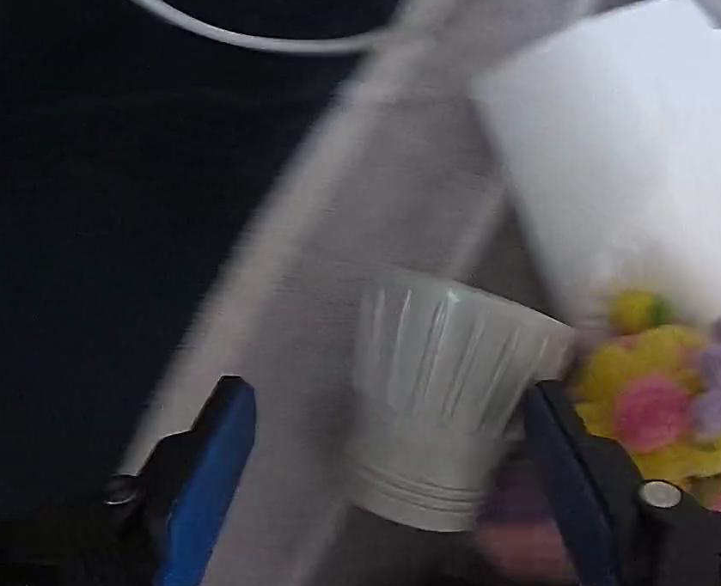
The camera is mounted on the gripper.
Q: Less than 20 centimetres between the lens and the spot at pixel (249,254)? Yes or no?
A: yes
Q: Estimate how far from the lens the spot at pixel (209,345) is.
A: approx. 13.8 centimetres
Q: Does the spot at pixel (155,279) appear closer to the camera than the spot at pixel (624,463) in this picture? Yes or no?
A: no
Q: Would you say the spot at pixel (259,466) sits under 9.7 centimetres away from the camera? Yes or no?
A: no
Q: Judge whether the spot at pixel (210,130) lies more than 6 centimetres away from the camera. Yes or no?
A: yes
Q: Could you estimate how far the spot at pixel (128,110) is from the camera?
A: approx. 13.4 centimetres
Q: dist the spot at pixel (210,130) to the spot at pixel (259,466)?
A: approx. 9.4 centimetres
